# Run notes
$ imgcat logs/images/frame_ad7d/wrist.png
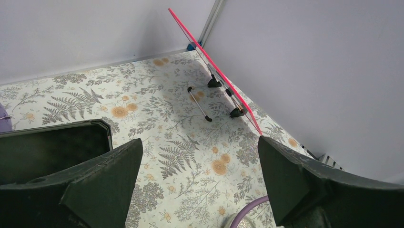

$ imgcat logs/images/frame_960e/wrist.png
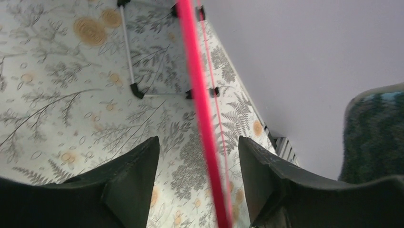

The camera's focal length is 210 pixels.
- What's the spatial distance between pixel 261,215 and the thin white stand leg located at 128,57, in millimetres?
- 280 mm
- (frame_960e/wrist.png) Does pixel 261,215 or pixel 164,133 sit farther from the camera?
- pixel 164,133
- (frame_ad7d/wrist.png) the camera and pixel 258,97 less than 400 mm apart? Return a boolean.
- false
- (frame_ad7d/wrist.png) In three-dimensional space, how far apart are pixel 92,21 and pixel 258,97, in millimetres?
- 682 mm
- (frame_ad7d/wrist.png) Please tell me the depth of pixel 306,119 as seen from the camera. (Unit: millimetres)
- 819 mm
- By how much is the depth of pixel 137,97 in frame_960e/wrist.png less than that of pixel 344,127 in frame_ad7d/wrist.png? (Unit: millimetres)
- 444 mm
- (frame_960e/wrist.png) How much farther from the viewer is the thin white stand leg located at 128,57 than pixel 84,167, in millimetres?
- 58 mm
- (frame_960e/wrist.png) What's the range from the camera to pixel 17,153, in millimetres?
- 203 mm
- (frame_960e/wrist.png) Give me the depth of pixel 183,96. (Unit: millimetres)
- 365 mm
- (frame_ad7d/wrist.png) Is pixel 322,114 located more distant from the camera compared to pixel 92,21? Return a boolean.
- true
